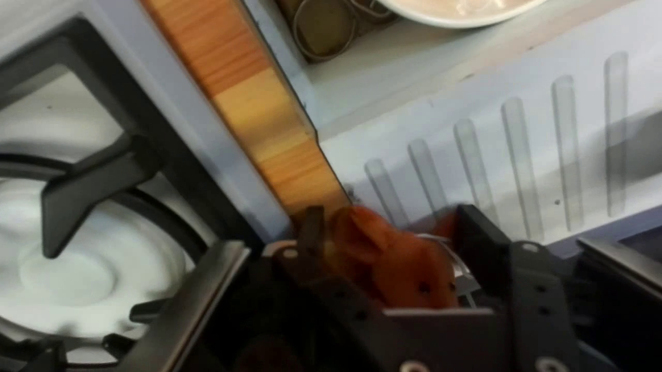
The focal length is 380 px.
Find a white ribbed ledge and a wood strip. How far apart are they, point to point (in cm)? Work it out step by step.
White ribbed ledge: pixel (492, 175), depth ≈ 15.8 cm
Wood strip: pixel (281, 136), depth ≈ 14.0 cm
Gap across the image ≈ 8.7 cm
Depth gap = 15.8 − 14.0 = 1.8 cm
Total distance = √(gap across the image² + depth gap²) = √(8.7² + 1.8²) = 8.9 cm
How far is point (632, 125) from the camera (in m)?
0.149
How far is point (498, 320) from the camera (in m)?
0.090
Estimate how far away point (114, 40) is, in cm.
10.2
